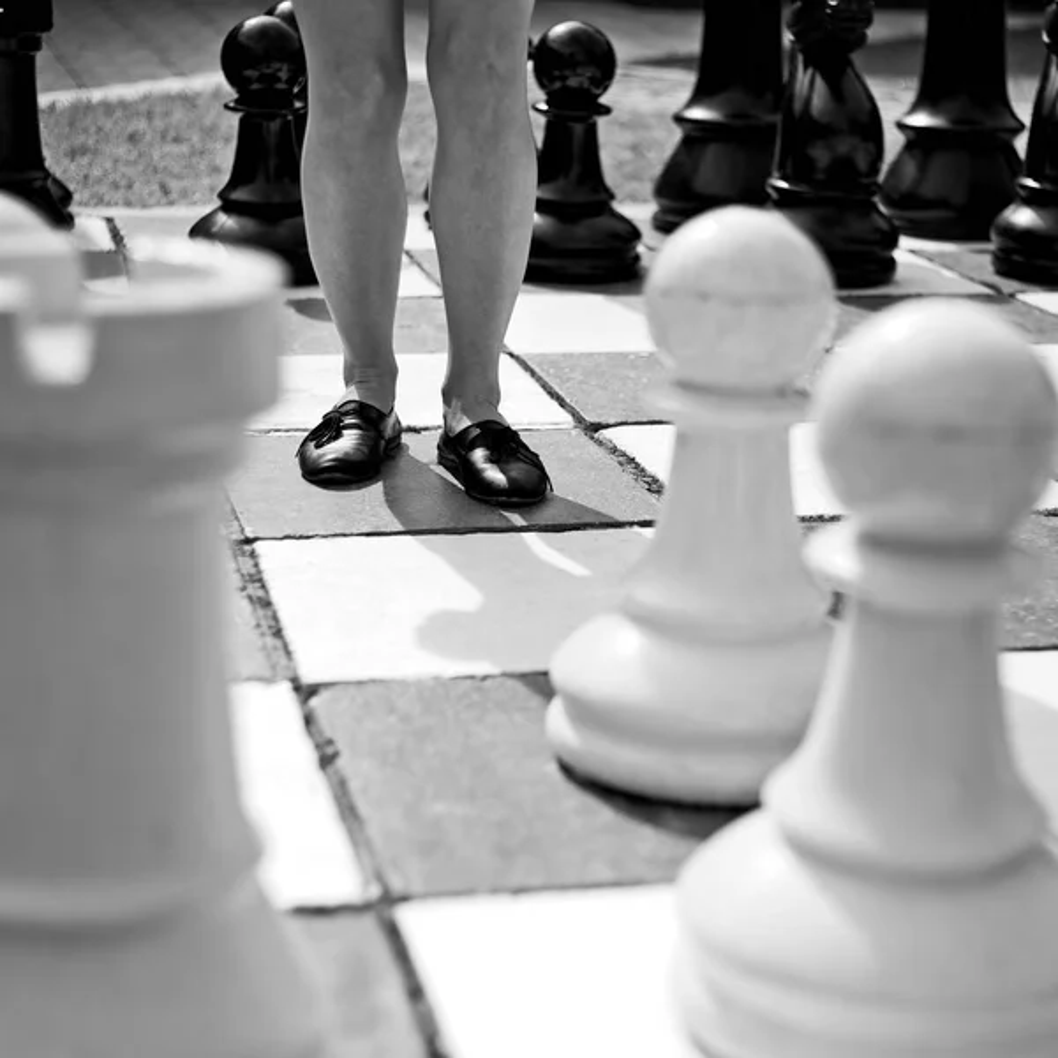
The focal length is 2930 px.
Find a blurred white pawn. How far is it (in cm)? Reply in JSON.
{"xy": [716, 535], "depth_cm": 235.4}
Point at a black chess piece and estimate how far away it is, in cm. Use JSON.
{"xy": [263, 145], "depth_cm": 409.5}
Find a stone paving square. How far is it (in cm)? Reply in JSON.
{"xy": [431, 494], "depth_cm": 305.3}
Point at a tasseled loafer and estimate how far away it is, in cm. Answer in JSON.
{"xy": [494, 464], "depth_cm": 301.8}
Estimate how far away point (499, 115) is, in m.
2.96
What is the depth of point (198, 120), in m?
5.53
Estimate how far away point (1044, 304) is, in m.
4.02
